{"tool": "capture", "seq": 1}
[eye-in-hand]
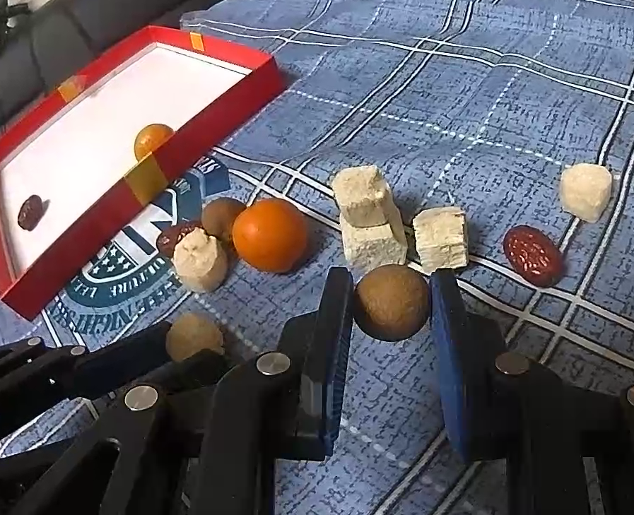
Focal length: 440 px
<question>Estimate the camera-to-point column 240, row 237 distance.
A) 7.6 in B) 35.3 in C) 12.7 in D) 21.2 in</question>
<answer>A) 7.6 in</answer>
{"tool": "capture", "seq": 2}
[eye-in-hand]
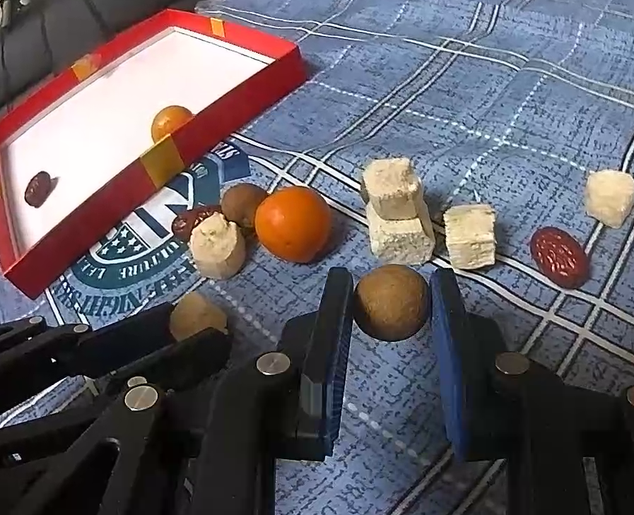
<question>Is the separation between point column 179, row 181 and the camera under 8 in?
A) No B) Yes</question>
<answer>A) No</answer>
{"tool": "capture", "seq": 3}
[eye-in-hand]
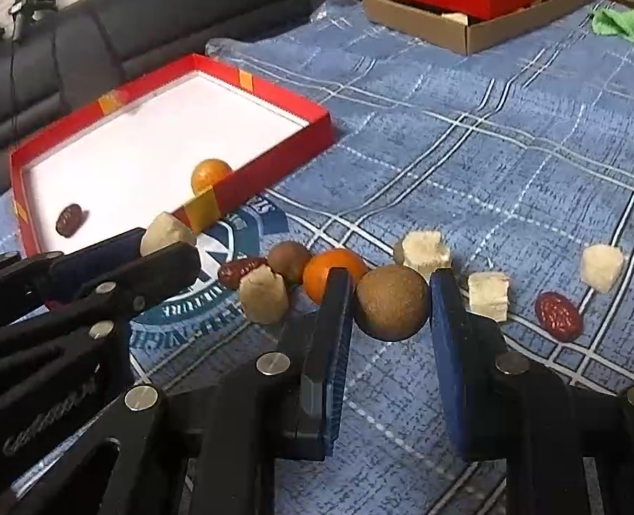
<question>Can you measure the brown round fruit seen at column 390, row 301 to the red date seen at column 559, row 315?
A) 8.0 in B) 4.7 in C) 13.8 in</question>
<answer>B) 4.7 in</answer>
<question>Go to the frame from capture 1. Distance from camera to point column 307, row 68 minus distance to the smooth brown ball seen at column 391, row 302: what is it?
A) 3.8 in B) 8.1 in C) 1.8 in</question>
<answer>B) 8.1 in</answer>
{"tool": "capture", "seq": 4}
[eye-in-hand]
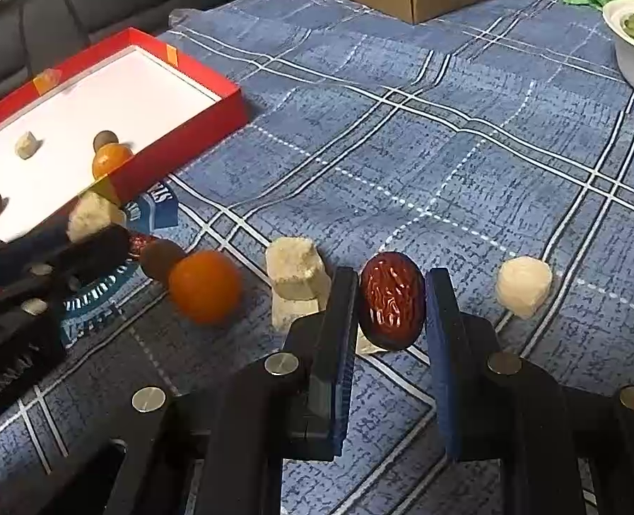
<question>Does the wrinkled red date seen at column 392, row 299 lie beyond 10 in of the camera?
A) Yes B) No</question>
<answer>B) No</answer>
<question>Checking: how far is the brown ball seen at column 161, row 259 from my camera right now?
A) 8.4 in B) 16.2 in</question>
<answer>A) 8.4 in</answer>
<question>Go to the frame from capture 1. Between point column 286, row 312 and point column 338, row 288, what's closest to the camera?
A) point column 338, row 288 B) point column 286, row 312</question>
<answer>A) point column 338, row 288</answer>
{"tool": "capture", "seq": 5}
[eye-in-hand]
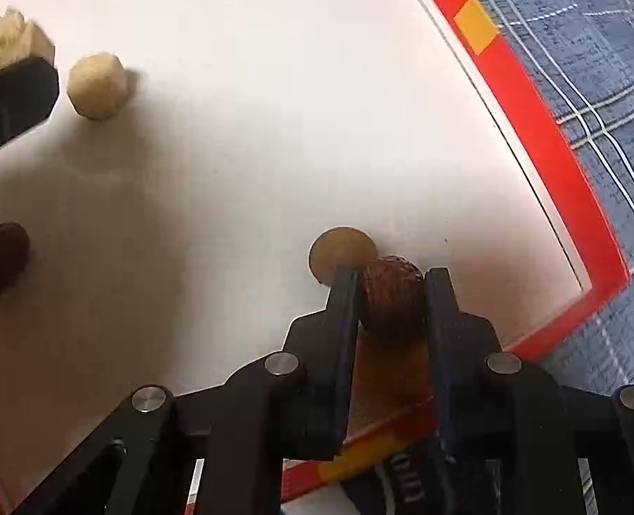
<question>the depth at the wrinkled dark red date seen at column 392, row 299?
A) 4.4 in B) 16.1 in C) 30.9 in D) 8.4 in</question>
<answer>A) 4.4 in</answer>
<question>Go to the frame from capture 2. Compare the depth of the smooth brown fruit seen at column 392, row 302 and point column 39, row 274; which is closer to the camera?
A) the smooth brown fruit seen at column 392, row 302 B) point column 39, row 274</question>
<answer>A) the smooth brown fruit seen at column 392, row 302</answer>
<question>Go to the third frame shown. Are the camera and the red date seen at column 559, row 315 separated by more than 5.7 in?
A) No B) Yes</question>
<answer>B) Yes</answer>
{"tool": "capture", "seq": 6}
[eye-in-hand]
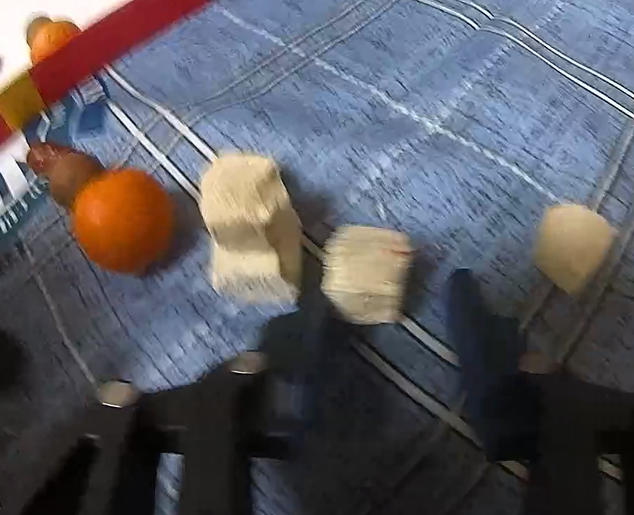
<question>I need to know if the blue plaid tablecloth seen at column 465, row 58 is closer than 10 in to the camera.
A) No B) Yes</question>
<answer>B) Yes</answer>
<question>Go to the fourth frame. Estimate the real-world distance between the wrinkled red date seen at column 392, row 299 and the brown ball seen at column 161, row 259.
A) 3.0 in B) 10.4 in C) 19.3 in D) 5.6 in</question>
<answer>D) 5.6 in</answer>
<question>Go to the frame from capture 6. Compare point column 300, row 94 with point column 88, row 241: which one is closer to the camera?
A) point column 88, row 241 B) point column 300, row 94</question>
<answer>A) point column 88, row 241</answer>
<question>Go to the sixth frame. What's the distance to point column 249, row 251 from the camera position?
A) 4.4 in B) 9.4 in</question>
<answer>A) 4.4 in</answer>
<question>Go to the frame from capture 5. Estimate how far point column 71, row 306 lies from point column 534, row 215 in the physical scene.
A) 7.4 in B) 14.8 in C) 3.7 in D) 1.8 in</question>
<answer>A) 7.4 in</answer>
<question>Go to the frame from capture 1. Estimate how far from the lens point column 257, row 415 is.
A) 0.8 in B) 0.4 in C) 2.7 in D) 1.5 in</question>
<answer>C) 2.7 in</answer>
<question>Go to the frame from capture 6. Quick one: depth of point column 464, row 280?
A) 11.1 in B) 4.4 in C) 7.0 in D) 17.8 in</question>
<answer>B) 4.4 in</answer>
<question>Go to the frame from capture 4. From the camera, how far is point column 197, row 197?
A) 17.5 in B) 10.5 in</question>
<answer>B) 10.5 in</answer>
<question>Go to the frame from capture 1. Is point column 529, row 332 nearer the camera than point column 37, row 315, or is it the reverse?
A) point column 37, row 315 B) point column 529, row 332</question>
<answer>B) point column 529, row 332</answer>
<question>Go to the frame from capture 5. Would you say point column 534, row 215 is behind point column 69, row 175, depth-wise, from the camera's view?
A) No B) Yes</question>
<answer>B) Yes</answer>
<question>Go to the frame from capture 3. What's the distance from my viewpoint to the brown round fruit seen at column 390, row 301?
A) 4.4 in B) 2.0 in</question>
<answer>A) 4.4 in</answer>
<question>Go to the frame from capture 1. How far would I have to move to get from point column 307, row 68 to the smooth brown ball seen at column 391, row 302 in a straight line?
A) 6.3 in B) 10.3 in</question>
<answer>B) 10.3 in</answer>
